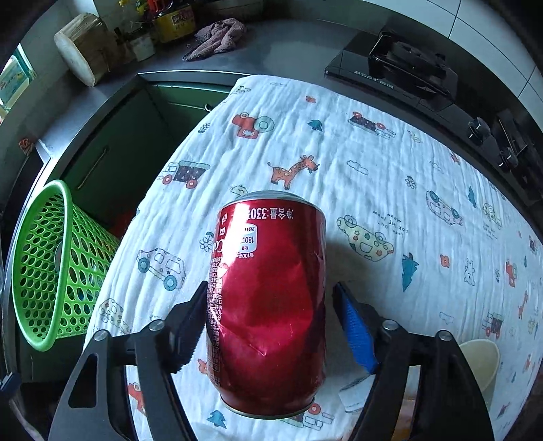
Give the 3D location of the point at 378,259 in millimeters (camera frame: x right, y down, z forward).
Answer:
(83, 22, 146)

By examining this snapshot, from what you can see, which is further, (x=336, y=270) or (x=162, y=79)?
(x=162, y=79)

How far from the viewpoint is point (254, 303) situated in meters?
0.080

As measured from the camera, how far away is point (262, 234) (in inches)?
3.53

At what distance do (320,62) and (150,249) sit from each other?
1.271 ft

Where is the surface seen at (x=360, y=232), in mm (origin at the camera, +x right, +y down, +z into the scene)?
(70, 2, 154)

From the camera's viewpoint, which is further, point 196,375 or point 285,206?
point 196,375

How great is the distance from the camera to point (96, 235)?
0.240 metres

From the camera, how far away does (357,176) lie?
171mm

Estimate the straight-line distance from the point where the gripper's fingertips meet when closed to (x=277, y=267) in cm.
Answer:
4.9

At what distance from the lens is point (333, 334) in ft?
0.427

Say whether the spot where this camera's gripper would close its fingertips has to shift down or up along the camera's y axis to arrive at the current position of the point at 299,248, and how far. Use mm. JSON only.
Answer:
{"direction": "up", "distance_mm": 29}

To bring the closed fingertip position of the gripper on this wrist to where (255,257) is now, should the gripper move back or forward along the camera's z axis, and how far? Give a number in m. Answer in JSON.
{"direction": "back", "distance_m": 0.043}

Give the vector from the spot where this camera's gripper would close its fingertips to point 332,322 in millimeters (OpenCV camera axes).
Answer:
(42, 28, 4)

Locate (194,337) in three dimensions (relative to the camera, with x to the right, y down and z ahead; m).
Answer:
(-0.035, 0.049, 0.083)

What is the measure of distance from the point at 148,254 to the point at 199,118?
0.401 m

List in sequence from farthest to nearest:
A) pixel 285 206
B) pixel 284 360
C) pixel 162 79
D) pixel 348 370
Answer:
1. pixel 162 79
2. pixel 348 370
3. pixel 285 206
4. pixel 284 360

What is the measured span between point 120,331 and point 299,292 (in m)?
0.165

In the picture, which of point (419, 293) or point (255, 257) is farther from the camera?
point (419, 293)

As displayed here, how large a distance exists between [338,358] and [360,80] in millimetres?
358

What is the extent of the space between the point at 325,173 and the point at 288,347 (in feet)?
0.474

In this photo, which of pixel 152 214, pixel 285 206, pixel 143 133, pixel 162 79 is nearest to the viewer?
pixel 285 206

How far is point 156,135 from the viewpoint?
20.00 inches

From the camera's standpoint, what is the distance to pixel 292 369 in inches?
2.83

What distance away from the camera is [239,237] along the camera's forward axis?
92 millimetres

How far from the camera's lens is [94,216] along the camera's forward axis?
41.2 cm

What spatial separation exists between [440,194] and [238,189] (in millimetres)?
205
